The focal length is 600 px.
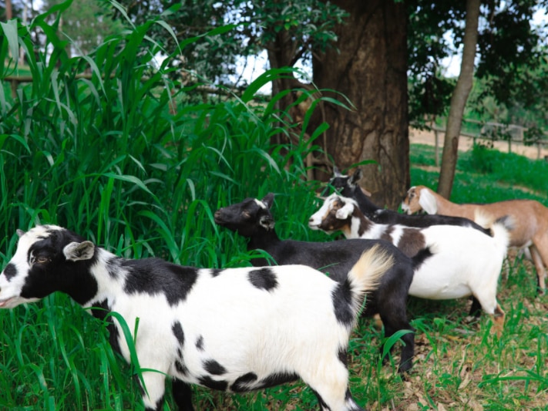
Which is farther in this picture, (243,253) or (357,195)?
(357,195)

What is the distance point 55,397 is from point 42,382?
21cm

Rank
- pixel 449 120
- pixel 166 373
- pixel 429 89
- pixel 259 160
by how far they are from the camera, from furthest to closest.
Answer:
pixel 429 89
pixel 449 120
pixel 259 160
pixel 166 373

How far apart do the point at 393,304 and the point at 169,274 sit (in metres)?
1.58

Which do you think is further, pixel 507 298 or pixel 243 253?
pixel 507 298

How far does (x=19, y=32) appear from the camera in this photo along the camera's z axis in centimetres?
304

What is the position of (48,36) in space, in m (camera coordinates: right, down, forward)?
(-1.14, -0.85, 3.04)

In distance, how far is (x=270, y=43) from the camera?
5.63 metres

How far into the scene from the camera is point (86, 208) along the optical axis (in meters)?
3.10

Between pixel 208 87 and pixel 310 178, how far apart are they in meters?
1.47

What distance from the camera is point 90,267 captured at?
2564 mm

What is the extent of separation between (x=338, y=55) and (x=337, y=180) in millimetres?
1648

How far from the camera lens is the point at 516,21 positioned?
24.4 feet

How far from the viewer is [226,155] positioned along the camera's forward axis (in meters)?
3.99

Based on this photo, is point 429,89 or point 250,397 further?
point 429,89

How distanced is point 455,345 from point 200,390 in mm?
1938

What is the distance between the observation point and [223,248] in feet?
12.9

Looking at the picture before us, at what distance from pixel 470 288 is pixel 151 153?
2349 mm

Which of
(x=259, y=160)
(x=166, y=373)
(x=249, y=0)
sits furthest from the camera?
(x=249, y=0)

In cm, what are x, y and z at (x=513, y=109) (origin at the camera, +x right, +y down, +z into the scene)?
(998, -398, 2506)

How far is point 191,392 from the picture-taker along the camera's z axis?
9.84 feet

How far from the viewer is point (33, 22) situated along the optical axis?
120 inches

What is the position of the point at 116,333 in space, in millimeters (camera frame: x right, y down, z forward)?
(-669, 544, 2571)
